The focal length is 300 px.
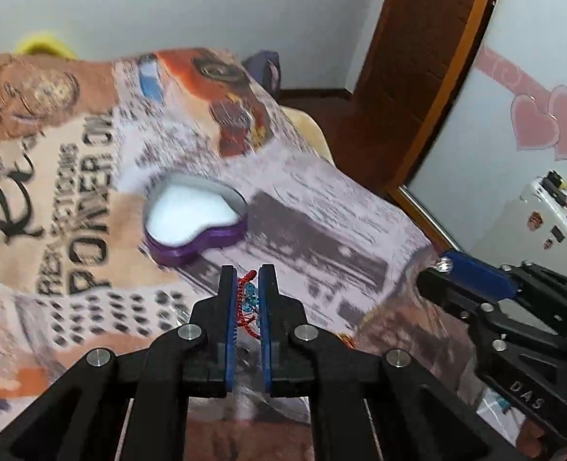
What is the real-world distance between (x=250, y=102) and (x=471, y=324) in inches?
23.31

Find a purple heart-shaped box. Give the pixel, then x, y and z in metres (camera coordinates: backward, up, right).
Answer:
[196, 222], at (-0.267, 0.007, -0.081)

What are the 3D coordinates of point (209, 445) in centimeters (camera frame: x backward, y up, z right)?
(-15.5, -14.5, -4.3)

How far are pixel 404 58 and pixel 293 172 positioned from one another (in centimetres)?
182.0

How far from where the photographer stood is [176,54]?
65.1cm

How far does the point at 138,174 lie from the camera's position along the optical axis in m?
0.295

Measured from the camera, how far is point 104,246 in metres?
0.244

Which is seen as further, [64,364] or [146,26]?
[146,26]

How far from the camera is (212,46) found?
4.296ft

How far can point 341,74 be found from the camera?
202.6 cm

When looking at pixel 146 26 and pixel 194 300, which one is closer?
pixel 194 300

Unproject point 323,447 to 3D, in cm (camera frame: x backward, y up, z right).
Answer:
(-5.0, -4.5, 1.0)

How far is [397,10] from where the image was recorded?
58.78 inches

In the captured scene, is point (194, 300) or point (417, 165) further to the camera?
point (417, 165)

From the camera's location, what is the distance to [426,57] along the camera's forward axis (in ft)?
4.903

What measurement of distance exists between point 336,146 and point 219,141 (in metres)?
1.365

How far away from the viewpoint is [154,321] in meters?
0.217

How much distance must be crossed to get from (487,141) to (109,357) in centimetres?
126.6
